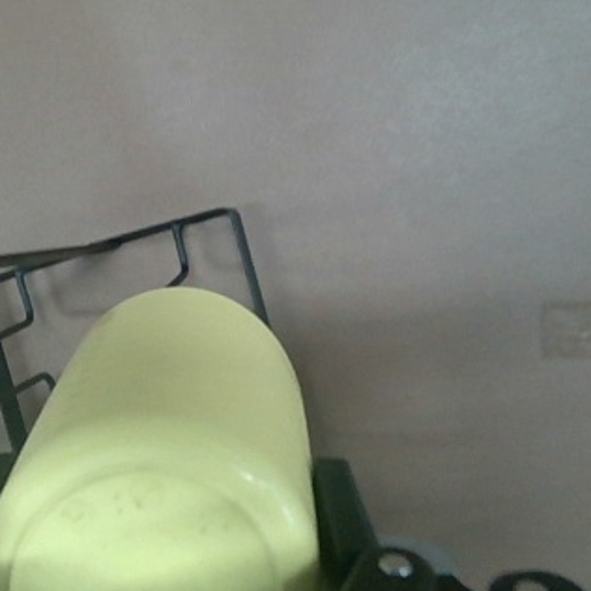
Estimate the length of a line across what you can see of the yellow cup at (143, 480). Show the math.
Physical span: about 5.2 cm
Opposite edges: (10, 480), (309, 480)
Span in the image = 309 - 10 = 299 px
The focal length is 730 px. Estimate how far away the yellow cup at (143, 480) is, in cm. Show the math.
Depth = focal length * physical span / span in the image = 730 * 5.2 / 299 = 12.7 cm
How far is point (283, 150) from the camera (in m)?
0.314
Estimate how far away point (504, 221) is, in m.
0.294
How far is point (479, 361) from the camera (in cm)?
29.7
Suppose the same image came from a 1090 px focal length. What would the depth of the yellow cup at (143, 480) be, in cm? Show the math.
Depth = focal length * physical span / span in the image = 1090 * 5.2 / 299 = 19.0 cm
